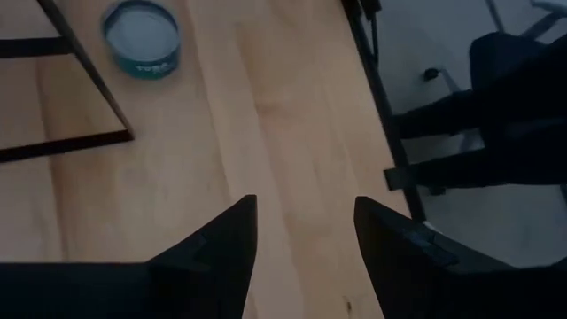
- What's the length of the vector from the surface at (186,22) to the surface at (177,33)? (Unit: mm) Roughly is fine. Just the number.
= 41
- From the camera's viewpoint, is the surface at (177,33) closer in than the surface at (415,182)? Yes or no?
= Yes.
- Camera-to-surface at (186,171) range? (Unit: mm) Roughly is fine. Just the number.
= 266
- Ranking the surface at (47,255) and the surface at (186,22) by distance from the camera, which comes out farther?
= surface at (186,22)
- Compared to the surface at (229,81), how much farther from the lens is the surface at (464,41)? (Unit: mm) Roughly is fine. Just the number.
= 1297
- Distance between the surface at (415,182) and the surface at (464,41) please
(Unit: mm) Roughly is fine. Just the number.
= 1680
